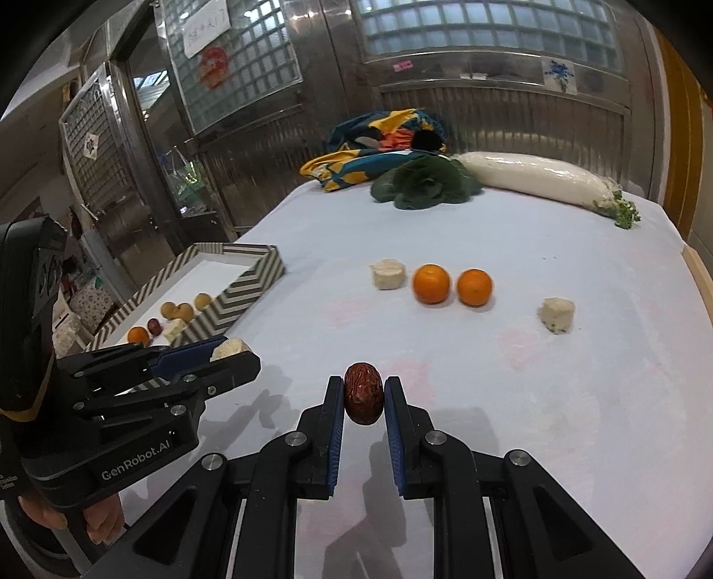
measured distance the red date at [362, 399] to pixel [302, 432] (inches): 1.4
the red date at [362, 399] z distance from camera (inches): 4.4
estimated depth of pixel [366, 295] (inches): 10.2
closer to viewer pixel [302, 432] vs pixel [556, 450]: pixel [302, 432]
pixel [366, 295] to pixel [221, 426] straight line (inches): 6.8
pixel [223, 322] or pixel [514, 208] farther away: pixel [514, 208]
camera-to-pixel [221, 426] distance (inches): 7.1
